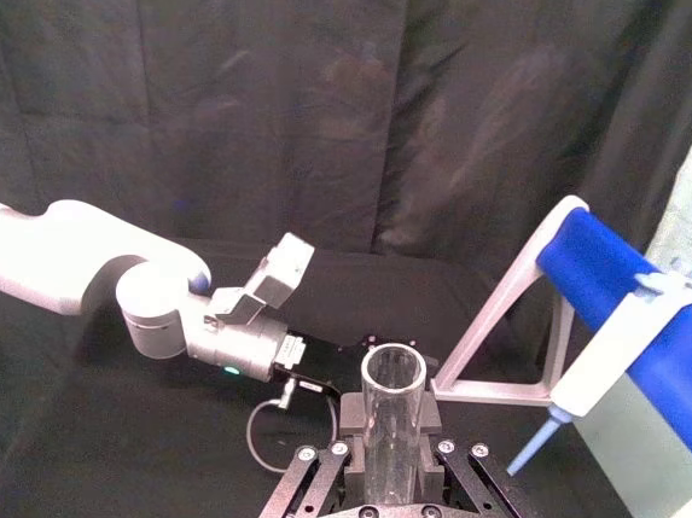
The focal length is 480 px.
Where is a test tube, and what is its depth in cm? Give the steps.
Location: (391, 367)
Edges: (365, 423), (418, 423)
Size in the image = 418 - 365 = 53 px
Real size ≈ 1.7 cm
Depth = focal length * real size / size in the image = 480 * 1.7 / 53 = 15.4 cm
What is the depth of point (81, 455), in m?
0.443
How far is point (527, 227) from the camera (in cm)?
84.6
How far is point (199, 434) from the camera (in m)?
0.484
